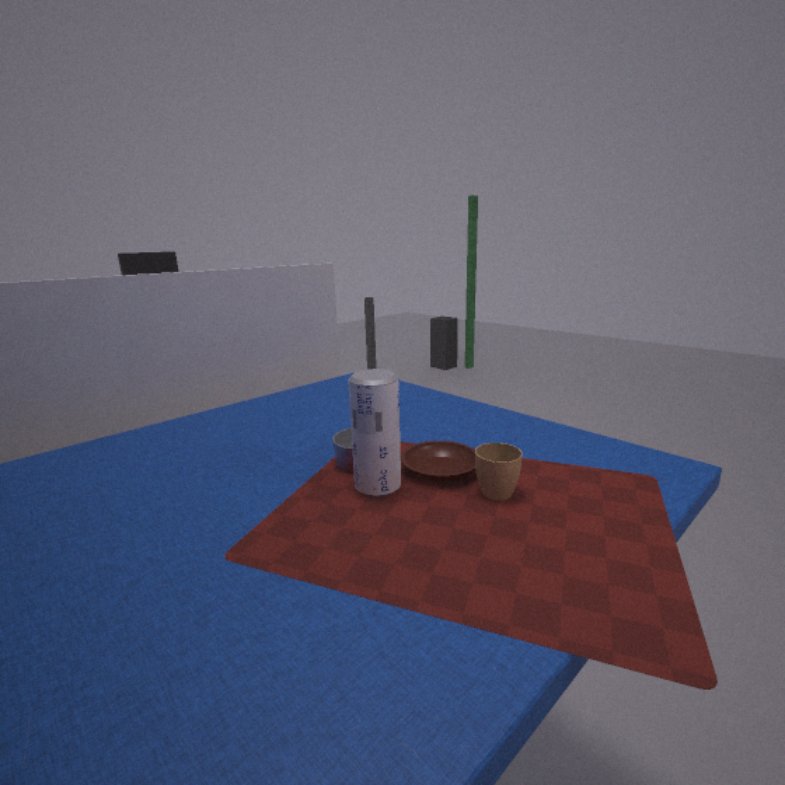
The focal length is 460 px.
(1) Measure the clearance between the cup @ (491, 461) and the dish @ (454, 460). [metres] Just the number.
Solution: 0.011
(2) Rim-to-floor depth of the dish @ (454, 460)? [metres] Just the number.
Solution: 0.014
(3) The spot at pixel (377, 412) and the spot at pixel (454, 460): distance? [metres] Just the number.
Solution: 0.158
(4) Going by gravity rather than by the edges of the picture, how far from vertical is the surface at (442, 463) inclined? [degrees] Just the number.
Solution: 89
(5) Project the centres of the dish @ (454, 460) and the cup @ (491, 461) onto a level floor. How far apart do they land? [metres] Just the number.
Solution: 0.081
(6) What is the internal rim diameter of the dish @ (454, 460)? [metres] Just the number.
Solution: 0.087
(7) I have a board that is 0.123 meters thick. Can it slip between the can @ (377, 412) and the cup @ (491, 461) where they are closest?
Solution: Nope.
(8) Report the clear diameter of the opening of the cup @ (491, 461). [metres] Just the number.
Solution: 0.047
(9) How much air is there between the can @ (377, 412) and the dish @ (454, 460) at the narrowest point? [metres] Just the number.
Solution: 0.011
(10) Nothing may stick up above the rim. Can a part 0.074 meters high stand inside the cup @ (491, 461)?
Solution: Nope.
